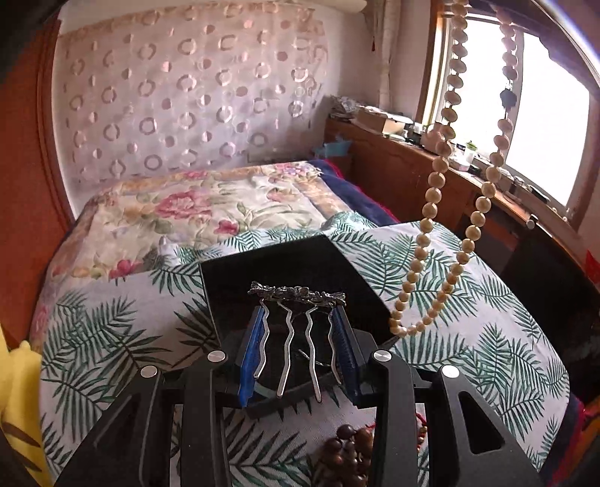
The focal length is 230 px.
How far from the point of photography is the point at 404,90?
1.477 m

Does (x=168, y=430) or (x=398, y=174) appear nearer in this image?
(x=168, y=430)

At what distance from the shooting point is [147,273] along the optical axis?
239 mm

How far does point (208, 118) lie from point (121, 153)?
0.781m

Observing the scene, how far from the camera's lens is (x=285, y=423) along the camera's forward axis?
0.143 meters

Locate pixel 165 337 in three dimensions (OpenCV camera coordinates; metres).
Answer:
(-0.128, 0.079, 0.184)

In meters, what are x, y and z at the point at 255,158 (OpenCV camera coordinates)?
(-0.400, -0.869, 1.919)

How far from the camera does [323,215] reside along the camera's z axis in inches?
36.37

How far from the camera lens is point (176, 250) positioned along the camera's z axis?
582 millimetres

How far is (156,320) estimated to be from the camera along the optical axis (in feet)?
0.642

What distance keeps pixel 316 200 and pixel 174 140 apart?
1352 millimetres

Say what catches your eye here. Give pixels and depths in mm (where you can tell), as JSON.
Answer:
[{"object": "open black jewelry box", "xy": [285, 269], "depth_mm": 222}, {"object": "wooden sideboard", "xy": [409, 173], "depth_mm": 1341}, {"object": "dark wooden bead bracelet", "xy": [348, 453]}, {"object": "silver hair comb", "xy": [297, 293]}]

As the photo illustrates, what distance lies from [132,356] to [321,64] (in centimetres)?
226.9

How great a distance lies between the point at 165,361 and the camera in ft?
0.544

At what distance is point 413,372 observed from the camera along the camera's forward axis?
67 millimetres

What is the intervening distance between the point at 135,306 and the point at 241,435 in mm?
173

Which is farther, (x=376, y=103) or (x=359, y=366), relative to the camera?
(x=376, y=103)

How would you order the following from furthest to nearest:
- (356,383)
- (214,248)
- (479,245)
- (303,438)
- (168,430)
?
(479,245) > (214,248) > (303,438) > (356,383) > (168,430)
